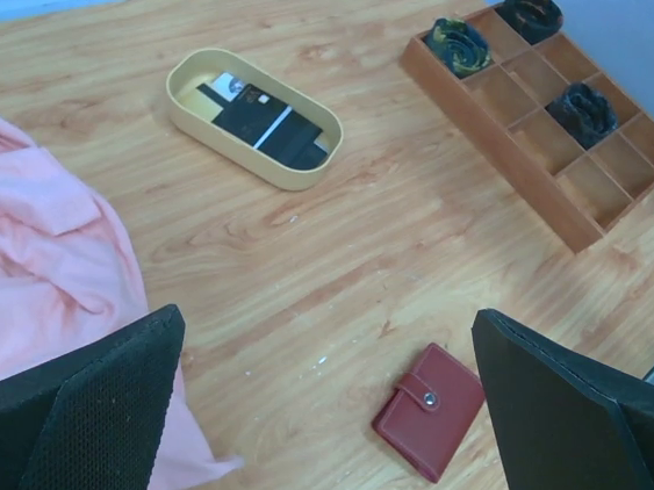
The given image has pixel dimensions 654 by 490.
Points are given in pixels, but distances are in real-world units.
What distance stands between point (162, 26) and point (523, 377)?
0.625 meters

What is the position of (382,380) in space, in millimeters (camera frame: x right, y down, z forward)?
(53, 129, 477)

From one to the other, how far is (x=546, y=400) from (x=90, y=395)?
0.285 feet

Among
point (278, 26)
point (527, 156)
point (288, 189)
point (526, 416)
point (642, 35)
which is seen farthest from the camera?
point (642, 35)

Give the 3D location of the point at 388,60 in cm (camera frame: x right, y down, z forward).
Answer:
(8.5, -25.3, 69.0)

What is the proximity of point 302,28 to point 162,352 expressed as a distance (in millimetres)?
629

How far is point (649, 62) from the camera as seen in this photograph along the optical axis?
72.1cm

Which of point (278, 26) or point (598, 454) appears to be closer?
point (598, 454)

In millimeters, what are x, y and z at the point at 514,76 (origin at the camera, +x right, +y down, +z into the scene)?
(265, -239, 708)

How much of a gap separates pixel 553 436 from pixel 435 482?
1.248 feet

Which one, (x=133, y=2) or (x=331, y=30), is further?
(x=331, y=30)

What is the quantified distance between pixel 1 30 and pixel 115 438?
1.970 ft

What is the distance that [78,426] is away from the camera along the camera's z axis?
8.8 centimetres

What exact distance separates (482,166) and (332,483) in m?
0.424

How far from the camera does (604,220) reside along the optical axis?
61.5cm

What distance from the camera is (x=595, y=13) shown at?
29.62 inches

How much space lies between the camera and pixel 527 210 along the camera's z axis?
2.072 ft

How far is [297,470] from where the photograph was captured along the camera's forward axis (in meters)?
0.420

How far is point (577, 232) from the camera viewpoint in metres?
0.602

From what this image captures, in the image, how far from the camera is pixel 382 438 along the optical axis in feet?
1.437

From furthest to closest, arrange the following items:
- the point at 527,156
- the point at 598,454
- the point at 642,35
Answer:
1. the point at 642,35
2. the point at 527,156
3. the point at 598,454

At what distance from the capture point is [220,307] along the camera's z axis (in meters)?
0.466

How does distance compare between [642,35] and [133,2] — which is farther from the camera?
[642,35]
